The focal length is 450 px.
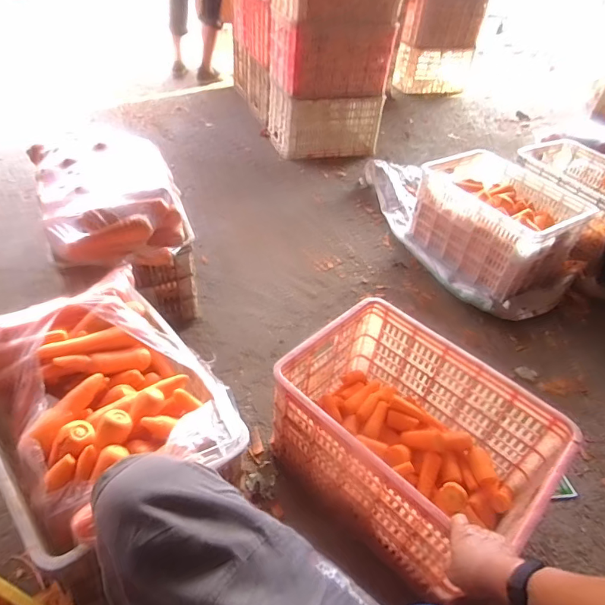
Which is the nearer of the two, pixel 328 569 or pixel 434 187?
pixel 328 569

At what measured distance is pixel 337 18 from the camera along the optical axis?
1.839 metres

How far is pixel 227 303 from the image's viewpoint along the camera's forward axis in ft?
4.499

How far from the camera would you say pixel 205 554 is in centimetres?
42.2

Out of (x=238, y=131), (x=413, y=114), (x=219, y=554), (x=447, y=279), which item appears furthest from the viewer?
(x=413, y=114)

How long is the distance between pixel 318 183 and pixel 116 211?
116.9cm

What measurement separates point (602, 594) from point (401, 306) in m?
1.073

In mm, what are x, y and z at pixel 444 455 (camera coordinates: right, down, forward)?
(303, 326, 949)

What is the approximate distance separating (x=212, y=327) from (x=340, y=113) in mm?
1333

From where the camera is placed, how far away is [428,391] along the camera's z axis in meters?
1.060

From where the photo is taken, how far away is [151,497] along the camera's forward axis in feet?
1.461

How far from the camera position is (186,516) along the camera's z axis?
441mm

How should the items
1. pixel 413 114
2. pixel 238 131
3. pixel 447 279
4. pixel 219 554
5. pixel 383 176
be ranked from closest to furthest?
1. pixel 219 554
2. pixel 447 279
3. pixel 383 176
4. pixel 238 131
5. pixel 413 114

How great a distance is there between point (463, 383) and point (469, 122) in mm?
2112

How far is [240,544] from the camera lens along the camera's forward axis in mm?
436

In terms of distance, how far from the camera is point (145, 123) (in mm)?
2301

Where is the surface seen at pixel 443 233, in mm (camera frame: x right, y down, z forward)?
(509, -248, 1638)

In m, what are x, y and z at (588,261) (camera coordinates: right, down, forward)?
(0.981, -0.139, 1.556)

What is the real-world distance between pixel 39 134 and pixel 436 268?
186.6 centimetres

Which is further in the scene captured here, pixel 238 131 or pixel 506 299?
pixel 238 131

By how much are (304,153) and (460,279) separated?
102.5 cm

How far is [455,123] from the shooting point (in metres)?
2.574

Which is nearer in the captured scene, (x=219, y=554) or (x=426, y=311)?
(x=219, y=554)
